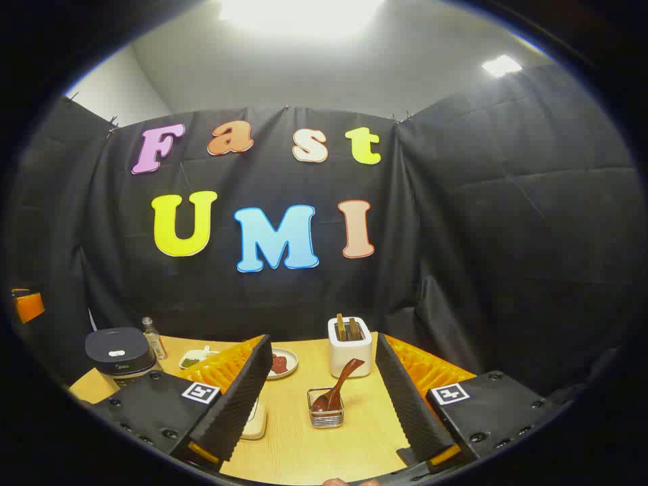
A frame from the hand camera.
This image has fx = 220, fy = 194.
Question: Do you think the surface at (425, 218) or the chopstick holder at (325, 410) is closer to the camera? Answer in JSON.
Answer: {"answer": "chopstick holder at (325, 410)"}

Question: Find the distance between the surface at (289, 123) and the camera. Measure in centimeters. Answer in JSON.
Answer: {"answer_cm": 99.9}

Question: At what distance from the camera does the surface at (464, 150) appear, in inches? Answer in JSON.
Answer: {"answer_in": 30.7}

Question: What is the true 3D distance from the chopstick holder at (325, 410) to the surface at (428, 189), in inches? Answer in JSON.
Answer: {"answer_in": 45.4}

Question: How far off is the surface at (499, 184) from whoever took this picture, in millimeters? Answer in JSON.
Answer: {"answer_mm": 634}

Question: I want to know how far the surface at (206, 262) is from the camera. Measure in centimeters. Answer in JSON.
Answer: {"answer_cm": 83.2}

